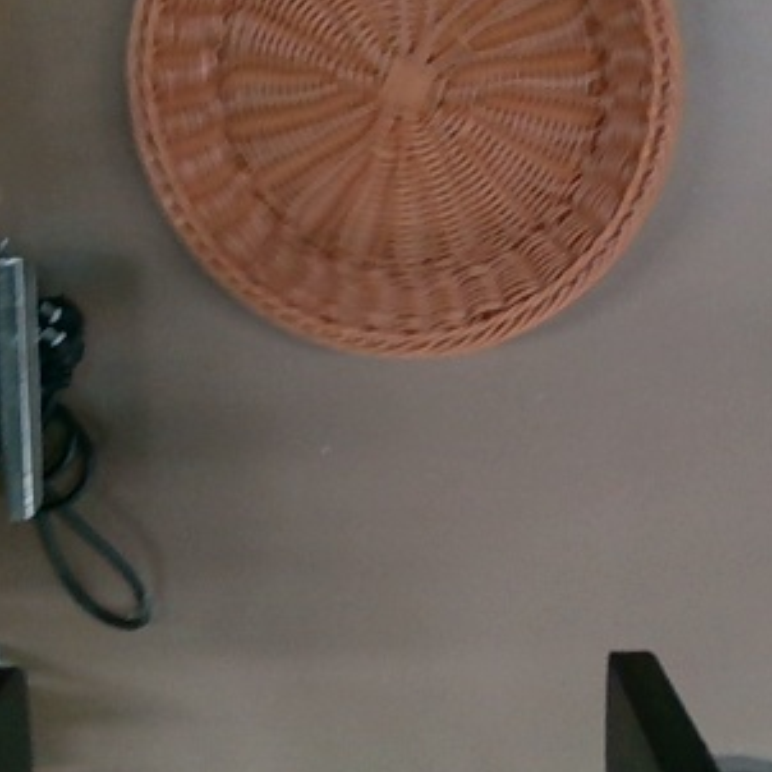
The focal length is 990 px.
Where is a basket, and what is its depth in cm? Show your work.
Location: (405, 44)
Edges: (129, 71), (678, 71)
Apparent size = 678 − 129 = 549 px
Physical size ≈ 29.0 cm
Depth = focal length × physical size / apparent size = 990 × 29.0 / 549 = 52.3 cm
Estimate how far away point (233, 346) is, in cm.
61.8
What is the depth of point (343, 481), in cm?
64.0
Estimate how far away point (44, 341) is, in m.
0.580
